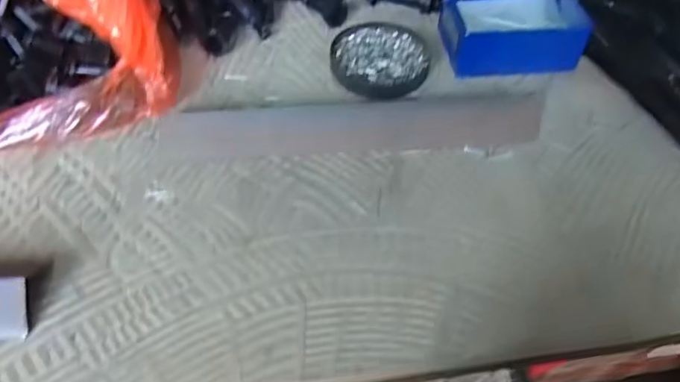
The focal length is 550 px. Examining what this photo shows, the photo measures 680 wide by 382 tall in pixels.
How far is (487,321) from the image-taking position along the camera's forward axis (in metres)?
0.33

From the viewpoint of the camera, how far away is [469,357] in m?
0.32

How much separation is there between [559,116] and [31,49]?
0.44m

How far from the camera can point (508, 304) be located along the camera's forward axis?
34.2cm

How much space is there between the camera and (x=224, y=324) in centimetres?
32.7

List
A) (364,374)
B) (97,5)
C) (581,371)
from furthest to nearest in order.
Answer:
1. (581,371)
2. (97,5)
3. (364,374)

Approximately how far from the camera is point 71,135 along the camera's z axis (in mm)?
411

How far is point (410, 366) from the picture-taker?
0.32 metres

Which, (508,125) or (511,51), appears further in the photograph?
(511,51)

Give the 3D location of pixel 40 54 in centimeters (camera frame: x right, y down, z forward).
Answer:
(-24.9, -11.3, 45.8)

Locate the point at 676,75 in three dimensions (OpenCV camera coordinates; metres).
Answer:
(0.266, -0.091, 0.435)

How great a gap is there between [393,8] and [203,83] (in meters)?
0.21

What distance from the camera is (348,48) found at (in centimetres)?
48.7

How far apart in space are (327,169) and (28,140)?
0.729 feet

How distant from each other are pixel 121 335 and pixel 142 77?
0.20 metres

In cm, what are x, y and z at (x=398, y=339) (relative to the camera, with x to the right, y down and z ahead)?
(3.4, 8.7, 32.4)

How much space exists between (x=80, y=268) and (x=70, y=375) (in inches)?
2.77

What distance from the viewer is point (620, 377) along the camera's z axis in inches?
41.41

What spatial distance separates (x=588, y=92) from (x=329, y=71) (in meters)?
0.22

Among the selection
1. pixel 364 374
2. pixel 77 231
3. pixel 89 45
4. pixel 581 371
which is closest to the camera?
pixel 364 374

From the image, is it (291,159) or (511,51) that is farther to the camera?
(511,51)

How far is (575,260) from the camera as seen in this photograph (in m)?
0.37
